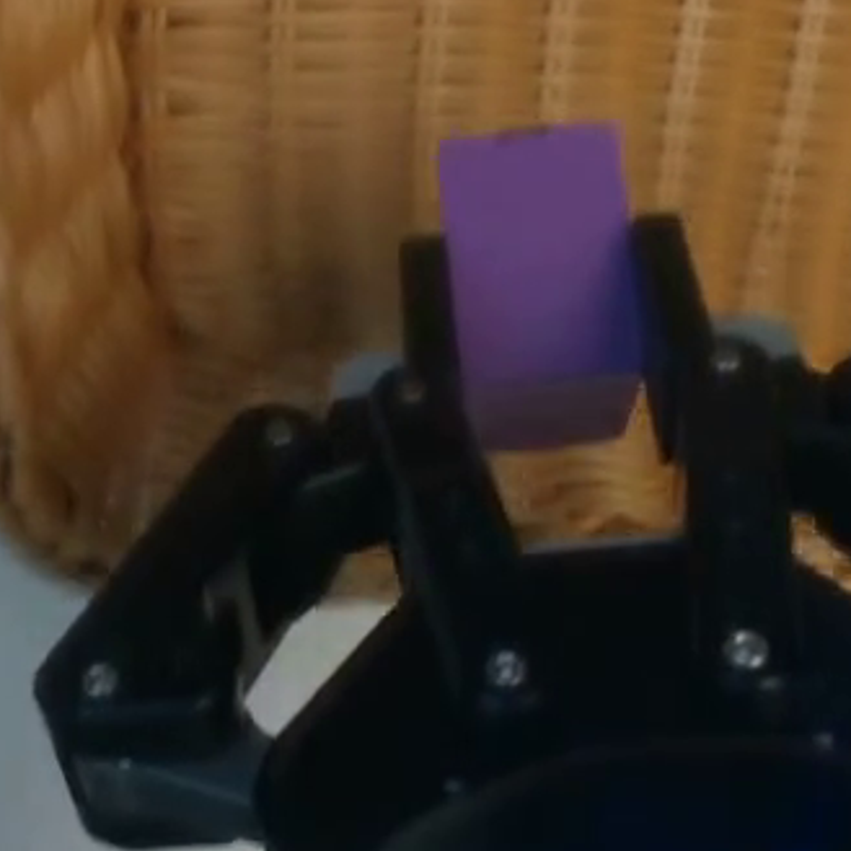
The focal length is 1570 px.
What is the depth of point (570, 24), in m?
0.305
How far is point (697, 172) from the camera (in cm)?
31.9
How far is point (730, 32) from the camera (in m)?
0.308
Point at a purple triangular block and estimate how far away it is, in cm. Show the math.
Location: (536, 280)
Edges: (523, 133), (565, 445)
Apparent span = √((565 − 523)² + (445 − 133)²) = 315 px
Actual span ≈ 4.4 cm
Distance = focal length × actual span / apparent span = 1570 × 4.4 / 315 = 21.9 cm
